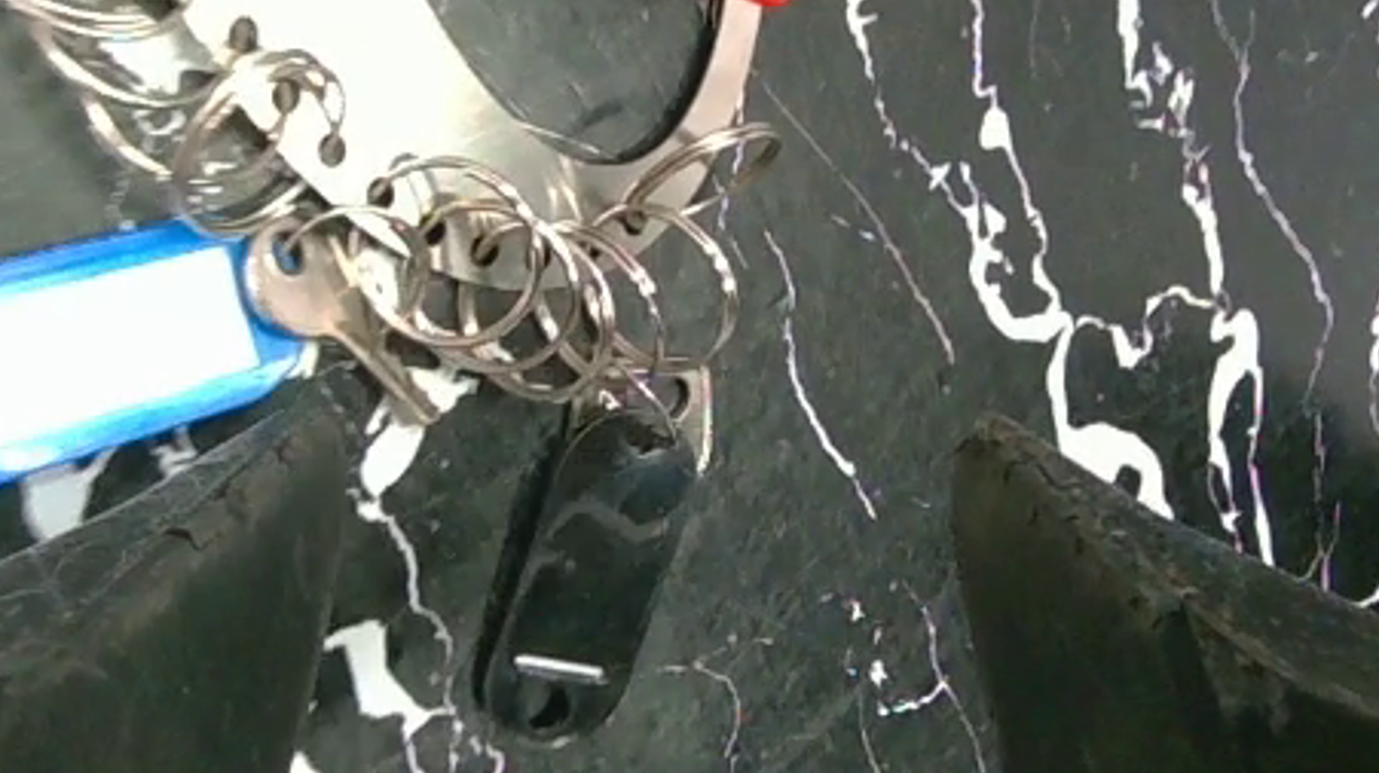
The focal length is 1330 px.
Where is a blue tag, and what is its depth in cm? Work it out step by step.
Pixel: (19, 386)
Edge pixels: (21, 256), (86, 456)
Apparent span = sqrt((86 - 21)^2 + (456 - 256)^2) = 210 px
Real span: about 2.2 cm
Depth = focal length * real span / apparent span = 1330 * 2.2 / 210 = 13.9 cm
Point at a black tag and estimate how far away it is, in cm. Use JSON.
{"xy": [582, 566], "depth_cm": 17.9}
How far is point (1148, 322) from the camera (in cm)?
25.4
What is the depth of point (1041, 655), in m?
0.12
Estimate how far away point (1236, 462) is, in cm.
28.0
